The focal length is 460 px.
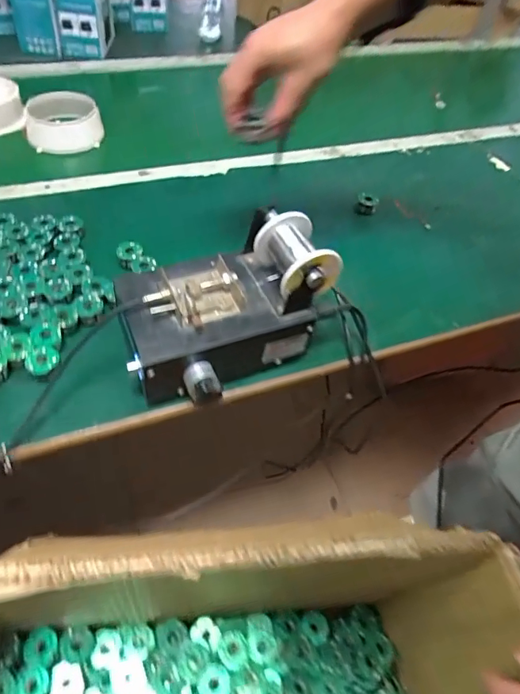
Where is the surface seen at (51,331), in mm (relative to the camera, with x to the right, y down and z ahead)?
(-220, -17, 474)

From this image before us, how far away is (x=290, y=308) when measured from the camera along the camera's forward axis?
1.502ft

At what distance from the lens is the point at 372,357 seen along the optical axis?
21.52 inches

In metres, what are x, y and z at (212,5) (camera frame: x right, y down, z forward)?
(-0.129, -0.928, 1.179)

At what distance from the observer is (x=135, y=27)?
109.3cm

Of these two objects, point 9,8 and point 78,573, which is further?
point 9,8

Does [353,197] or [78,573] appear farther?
[353,197]

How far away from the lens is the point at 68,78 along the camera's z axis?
943 mm

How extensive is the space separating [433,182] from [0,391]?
787 millimetres

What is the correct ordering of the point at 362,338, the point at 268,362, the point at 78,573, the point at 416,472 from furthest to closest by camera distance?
the point at 416,472 > the point at 362,338 > the point at 268,362 > the point at 78,573

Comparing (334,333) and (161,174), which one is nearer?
(334,333)

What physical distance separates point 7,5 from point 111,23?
0.225 meters

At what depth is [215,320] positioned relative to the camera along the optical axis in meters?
0.447

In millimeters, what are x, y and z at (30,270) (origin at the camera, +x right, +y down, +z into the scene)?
(-271, -90, 524)

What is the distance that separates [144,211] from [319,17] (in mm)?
389

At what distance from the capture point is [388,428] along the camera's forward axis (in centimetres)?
97.1

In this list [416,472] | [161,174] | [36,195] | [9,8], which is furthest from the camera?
[416,472]

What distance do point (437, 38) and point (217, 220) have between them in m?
1.048

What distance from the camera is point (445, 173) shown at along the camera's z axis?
868 millimetres

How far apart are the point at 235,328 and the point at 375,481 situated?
3.006 feet

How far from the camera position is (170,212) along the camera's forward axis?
27.61 inches

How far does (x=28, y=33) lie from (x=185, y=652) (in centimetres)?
112.3

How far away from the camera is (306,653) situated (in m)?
0.535
